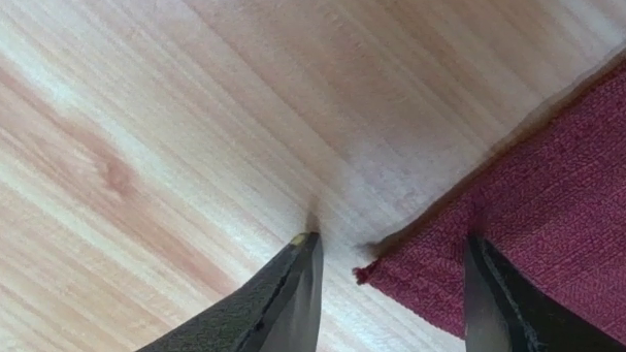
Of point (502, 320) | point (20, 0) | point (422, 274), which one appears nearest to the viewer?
point (502, 320)

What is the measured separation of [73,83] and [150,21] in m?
0.02

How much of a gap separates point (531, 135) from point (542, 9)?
0.086ft

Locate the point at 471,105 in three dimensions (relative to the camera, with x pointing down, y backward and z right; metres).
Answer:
(-0.013, -0.125, 0.030)

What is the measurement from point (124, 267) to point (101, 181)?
1.06 inches

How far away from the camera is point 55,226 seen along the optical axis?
161 mm

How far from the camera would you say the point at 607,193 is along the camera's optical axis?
0.436 feet

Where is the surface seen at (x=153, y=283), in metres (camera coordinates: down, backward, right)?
(0.026, -0.169, -0.038)

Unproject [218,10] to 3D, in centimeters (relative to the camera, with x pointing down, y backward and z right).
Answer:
(-2.9, -12.0, -1.6)

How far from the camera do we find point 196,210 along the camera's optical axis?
0.15 m

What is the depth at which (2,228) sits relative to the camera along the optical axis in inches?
6.41

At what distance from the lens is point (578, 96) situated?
0.395 ft

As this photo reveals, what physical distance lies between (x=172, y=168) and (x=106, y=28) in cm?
3.2

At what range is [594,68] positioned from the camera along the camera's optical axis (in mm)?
116

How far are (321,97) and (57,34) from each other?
49 millimetres

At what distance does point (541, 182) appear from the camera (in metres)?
0.13

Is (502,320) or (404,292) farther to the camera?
(404,292)

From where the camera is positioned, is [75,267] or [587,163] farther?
[75,267]

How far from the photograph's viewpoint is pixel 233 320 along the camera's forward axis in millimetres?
97

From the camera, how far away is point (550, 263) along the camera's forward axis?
0.483ft

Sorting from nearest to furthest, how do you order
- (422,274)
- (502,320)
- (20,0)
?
1. (502,320)
2. (20,0)
3. (422,274)

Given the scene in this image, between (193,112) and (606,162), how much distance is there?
83 mm

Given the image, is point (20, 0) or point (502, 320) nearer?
point (502, 320)
